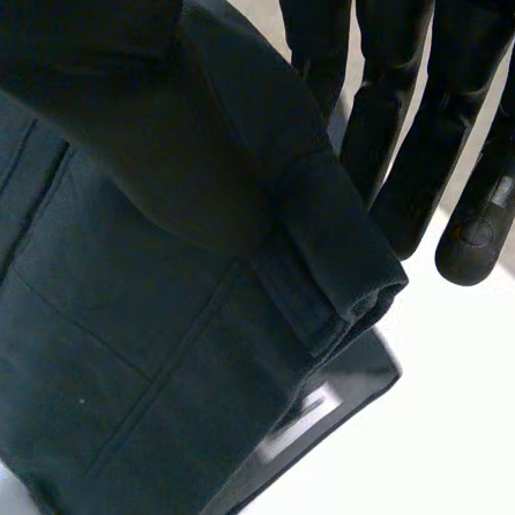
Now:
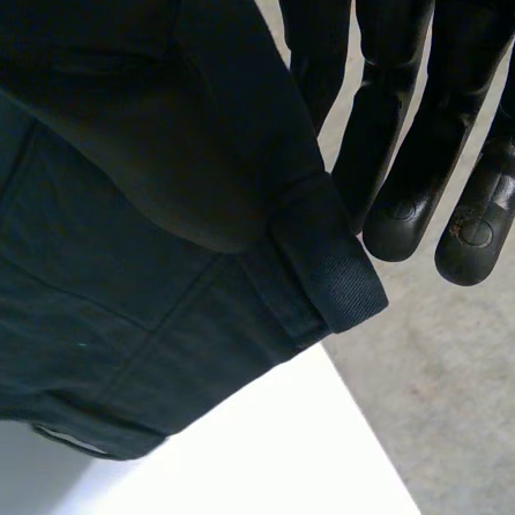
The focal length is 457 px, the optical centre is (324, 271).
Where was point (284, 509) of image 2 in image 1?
out of view
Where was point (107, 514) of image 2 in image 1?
[358, 498]
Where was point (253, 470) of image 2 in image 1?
[489, 423]
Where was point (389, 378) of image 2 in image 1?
out of view
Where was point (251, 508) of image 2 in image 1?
[502, 466]
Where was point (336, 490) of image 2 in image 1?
out of view
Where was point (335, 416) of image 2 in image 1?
out of view
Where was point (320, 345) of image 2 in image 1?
[505, 272]
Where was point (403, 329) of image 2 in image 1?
out of view
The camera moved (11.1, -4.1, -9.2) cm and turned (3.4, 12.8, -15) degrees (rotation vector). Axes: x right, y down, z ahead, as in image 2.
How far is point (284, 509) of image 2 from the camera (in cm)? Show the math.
Match in image 1: out of view, so can't triangulate
Depth ~ 61.0 cm
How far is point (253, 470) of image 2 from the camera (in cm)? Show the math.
Match in image 1: (489, 423)
Lens distortion: small
With the camera's turn undone = (489, 423) rotated by (-3.4, -12.8, 15) degrees = (338, 470)
Parallax in x = 338 - 253 = 85 px
Pixels from centre = 338 - 324 = 14 px
Depth = (focal length * move right - pixels from centre * move ahead) / parallax = (457 * 11.1 - 14 * (-9.2)) / 85 = (5072.7 - (-128.8)) / 85 = 5201.5 / 85 = 61.2 cm
